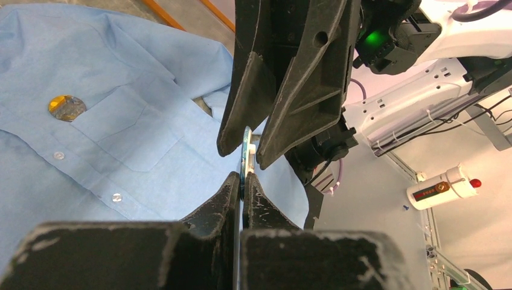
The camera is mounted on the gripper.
Operator: For this image, determine the depth of the small gold disc.
Robot: 366mm
Operator: The small gold disc less wide than 80mm?
Robot: yes
